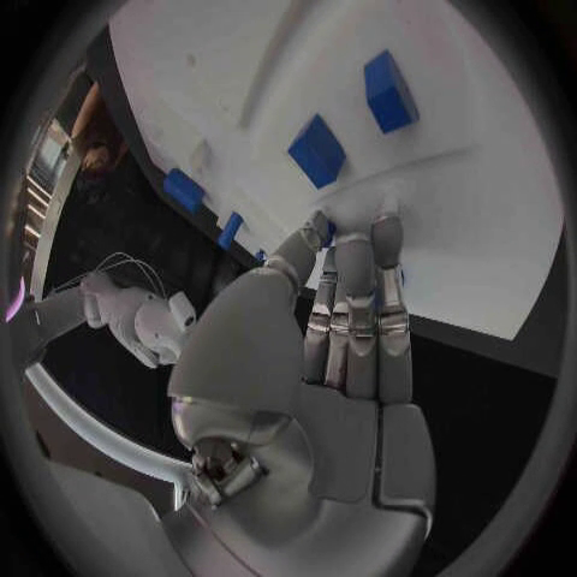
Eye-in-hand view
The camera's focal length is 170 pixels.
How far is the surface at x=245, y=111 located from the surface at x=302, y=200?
6.7 cm.

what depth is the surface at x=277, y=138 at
8.2 cm.

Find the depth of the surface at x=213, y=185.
18.2 cm.

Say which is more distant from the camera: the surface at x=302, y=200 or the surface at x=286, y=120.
The surface at x=302, y=200.

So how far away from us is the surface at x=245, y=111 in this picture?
7.2 cm.

